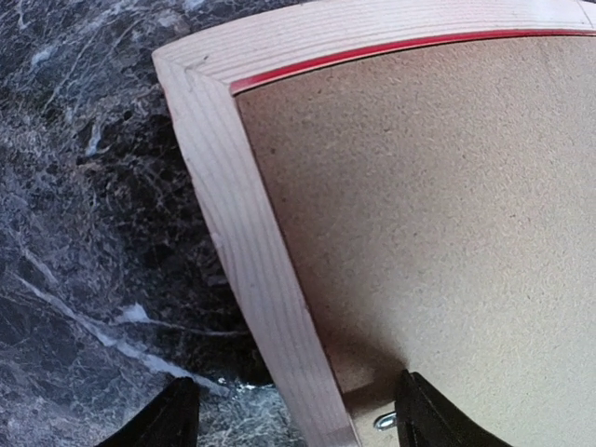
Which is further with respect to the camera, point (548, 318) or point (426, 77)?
point (548, 318)

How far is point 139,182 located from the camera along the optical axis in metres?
0.09

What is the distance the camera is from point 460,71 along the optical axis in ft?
0.28

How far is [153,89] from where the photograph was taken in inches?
3.25

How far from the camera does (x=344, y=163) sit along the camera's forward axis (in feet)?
0.28

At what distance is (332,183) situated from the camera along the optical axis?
8.6 centimetres

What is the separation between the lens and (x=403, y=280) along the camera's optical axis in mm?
94

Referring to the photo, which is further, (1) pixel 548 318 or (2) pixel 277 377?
(1) pixel 548 318

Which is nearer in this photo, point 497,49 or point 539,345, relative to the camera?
point 497,49

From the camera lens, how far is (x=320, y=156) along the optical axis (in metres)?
0.09

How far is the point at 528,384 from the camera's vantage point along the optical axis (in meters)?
0.11

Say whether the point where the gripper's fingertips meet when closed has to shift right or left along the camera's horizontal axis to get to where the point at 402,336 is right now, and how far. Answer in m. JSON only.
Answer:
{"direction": "right", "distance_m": 0.035}

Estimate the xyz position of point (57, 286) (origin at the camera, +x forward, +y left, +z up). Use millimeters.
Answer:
(86, 78, -21)

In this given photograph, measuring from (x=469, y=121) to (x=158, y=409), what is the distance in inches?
4.89

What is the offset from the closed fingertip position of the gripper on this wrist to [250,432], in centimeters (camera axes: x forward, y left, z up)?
(1.0, 1.7, -2.4)

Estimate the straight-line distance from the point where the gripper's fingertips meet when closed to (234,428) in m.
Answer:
0.03

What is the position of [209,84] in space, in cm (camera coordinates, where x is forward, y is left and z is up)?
(6.7, 1.8, 3.2)

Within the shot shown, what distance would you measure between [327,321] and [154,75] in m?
0.09

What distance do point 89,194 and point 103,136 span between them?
1.8cm

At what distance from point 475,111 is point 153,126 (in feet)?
0.33

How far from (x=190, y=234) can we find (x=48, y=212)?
0.05 metres

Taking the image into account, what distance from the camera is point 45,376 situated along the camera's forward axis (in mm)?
89

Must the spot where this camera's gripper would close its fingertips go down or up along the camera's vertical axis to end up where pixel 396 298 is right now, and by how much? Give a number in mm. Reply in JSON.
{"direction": "up", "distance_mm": 31}

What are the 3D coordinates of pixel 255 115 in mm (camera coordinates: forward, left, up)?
(80, 9, 29)

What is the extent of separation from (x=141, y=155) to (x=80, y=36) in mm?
49
